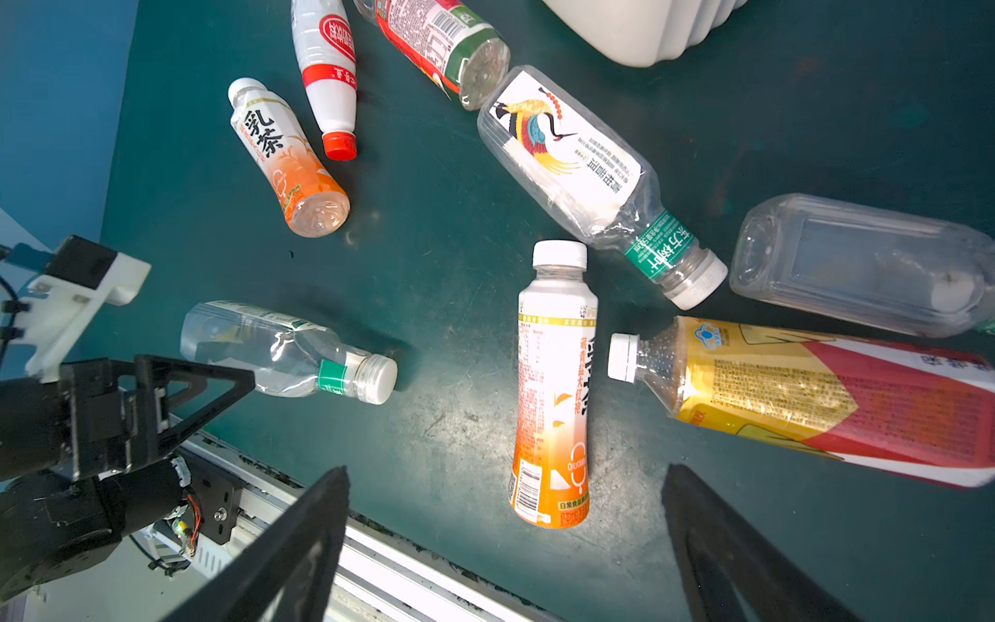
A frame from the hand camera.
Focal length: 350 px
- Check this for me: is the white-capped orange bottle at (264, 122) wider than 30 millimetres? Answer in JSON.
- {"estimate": true}
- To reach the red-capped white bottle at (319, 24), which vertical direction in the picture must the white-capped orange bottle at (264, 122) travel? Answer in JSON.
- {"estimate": "up"}
